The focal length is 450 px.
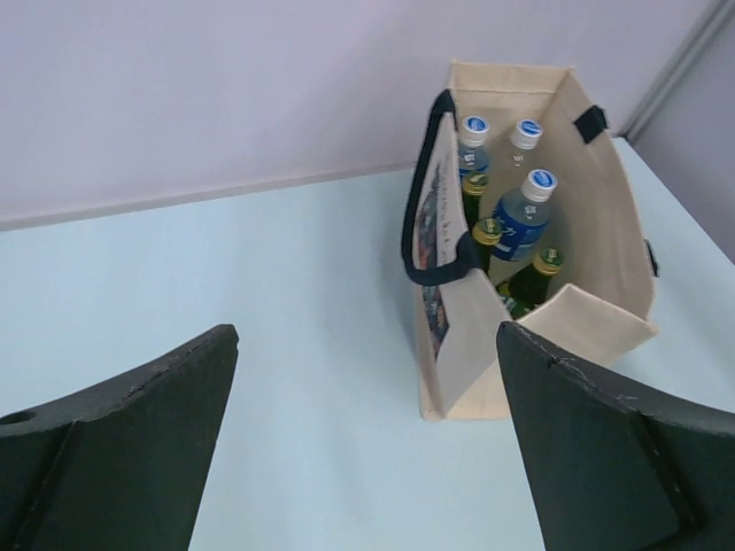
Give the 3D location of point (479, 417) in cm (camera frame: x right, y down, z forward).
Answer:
(13.1, 16.8, 54.5)

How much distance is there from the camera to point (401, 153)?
2.497ft

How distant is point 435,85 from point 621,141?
443 mm

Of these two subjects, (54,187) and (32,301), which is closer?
(32,301)

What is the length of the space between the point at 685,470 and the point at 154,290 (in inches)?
24.40

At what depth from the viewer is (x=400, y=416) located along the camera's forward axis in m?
0.54

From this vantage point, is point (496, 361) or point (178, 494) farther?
point (496, 361)

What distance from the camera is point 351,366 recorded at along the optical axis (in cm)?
56.2

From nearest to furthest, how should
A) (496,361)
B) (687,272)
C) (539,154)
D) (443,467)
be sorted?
(496,361), (443,467), (539,154), (687,272)

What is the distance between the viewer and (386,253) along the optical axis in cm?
66.2

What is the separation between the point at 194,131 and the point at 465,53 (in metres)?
0.40

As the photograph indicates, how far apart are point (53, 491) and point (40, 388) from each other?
21.99 inches

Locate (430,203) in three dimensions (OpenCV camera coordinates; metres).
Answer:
(0.063, -0.081, 0.479)

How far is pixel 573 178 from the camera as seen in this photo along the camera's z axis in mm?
502

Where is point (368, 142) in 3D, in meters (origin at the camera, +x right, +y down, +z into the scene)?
(-0.006, -0.219, 0.720)

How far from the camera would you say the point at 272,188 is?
706mm

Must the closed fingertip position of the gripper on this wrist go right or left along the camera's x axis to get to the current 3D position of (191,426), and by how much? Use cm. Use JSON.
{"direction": "left", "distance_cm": 4.3}

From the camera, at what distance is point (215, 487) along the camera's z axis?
47.2 cm

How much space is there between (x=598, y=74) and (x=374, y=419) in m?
0.68

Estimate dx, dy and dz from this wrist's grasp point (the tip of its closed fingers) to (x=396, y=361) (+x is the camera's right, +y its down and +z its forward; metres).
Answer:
(0.034, 0.087, 0.423)

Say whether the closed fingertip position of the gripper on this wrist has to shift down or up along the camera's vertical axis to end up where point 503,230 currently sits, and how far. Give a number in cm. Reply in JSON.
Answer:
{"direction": "up", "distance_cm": 7.5}

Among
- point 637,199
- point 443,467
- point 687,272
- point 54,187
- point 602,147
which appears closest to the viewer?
point 602,147

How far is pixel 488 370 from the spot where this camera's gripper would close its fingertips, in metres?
0.28

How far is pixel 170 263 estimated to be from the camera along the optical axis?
611mm

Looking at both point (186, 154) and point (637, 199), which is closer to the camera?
point (186, 154)

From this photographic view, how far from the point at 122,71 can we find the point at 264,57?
16.3 cm

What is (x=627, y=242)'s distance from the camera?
40.8cm
